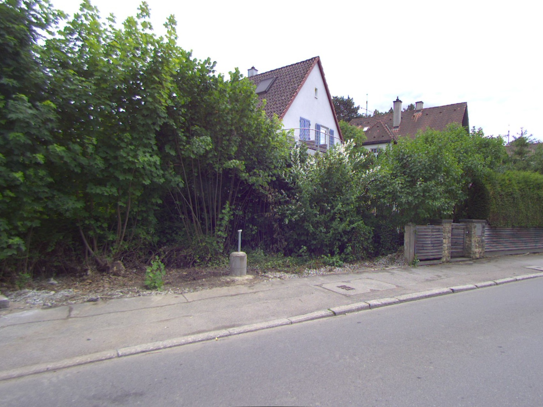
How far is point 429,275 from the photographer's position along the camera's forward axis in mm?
7794

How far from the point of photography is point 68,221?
721cm

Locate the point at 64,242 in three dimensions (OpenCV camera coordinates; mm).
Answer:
(-4561, 825, 7415)

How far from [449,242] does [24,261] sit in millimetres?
11387

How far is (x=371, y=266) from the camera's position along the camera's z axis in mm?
8334

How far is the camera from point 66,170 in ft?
20.9

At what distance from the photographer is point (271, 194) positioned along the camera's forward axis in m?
10.1

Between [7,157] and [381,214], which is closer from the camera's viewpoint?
[7,157]

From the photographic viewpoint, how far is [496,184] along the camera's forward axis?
11.6 m

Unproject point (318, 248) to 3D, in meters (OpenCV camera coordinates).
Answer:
(1.40, 1.28, 9.90)

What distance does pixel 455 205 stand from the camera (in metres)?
12.4

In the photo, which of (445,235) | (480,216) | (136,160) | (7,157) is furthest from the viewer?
(480,216)

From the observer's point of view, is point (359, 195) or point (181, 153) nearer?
point (181, 153)

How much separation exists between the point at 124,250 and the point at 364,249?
647cm

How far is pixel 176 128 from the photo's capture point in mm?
7598

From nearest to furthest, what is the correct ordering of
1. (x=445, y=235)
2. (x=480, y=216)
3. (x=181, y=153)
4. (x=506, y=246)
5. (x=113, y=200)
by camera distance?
1. (x=113, y=200)
2. (x=181, y=153)
3. (x=445, y=235)
4. (x=480, y=216)
5. (x=506, y=246)

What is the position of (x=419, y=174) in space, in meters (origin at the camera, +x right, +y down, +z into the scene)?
(4.16, -0.78, 9.37)

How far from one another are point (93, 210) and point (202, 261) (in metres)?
2.73

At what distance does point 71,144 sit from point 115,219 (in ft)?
6.19

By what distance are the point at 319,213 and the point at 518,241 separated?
8.97 m

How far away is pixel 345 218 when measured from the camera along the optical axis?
9.48 metres

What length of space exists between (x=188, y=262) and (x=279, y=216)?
3.42 m

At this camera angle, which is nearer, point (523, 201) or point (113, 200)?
point (113, 200)
